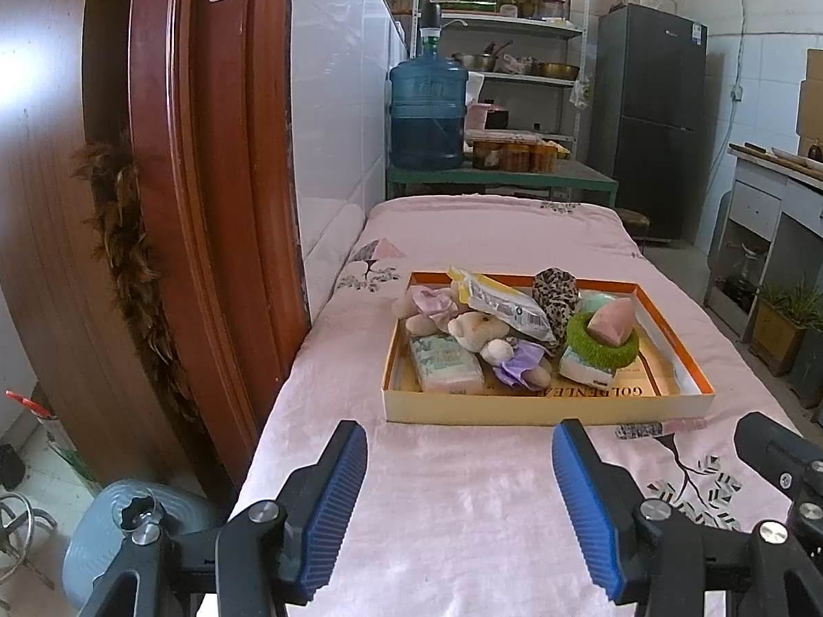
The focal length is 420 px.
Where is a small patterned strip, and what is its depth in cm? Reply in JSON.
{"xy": [656, 429], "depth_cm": 33.8}
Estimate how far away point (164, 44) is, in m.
0.24
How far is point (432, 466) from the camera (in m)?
0.30
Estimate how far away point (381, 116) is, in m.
1.12
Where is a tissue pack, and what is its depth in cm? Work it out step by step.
Position in the image: (447, 365)
Edge pixels: (416, 372), (477, 359)
Span in pixels = √((477 − 416)² + (372 − 359)²) = 62 px
Actual span ≈ 5.6 cm
Distance from the camera = focal length × actual span ÷ span in pixels = 420 × 5.6 ÷ 62 = 37.9 cm
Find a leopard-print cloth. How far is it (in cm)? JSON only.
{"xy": [553, 290], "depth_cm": 45.0}
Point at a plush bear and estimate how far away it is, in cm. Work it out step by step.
Position in the image: (481, 331)
Edge pixels: (457, 340), (495, 317)
Span in pixels = √((495 − 457)² + (340 − 317)²) = 44 px
Actual span ≈ 4.1 cm
Distance from the camera = focal length × actual span ÷ span in pixels = 420 × 4.1 ÷ 44 = 39.1 cm
